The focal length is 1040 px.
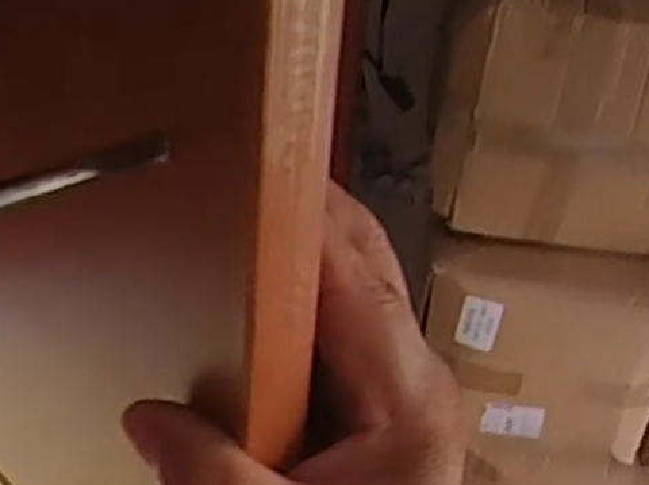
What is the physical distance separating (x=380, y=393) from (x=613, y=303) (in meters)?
1.366

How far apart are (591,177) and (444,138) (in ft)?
0.743

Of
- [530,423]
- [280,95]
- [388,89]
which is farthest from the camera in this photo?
[388,89]

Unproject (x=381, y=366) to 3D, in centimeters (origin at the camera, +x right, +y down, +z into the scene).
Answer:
(1.4, 2.9, 24.2)

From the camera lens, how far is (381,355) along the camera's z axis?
242 mm

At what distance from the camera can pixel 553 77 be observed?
1451 millimetres

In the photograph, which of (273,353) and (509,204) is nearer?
(273,353)

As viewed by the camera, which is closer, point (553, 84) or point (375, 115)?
point (553, 84)

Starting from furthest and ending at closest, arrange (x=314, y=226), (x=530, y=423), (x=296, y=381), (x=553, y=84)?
(x=530, y=423), (x=553, y=84), (x=296, y=381), (x=314, y=226)

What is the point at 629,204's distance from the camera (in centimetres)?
151.6

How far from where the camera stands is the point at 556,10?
1.404 metres

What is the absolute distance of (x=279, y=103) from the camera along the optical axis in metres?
0.191

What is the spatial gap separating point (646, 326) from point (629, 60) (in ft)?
1.305

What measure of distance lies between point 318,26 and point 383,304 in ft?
0.261

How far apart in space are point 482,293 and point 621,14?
1.611ft

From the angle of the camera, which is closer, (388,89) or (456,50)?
(456,50)

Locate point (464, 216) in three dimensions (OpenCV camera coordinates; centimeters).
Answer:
(21.4, -3.9, 158.0)

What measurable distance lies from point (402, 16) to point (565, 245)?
23.19 inches

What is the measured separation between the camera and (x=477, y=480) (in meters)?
1.796

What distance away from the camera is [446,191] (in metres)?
1.586

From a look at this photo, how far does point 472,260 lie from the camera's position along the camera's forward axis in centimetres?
165.8

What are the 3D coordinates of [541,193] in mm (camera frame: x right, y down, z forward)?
(328, -74, 1556)

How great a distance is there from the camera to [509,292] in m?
1.626
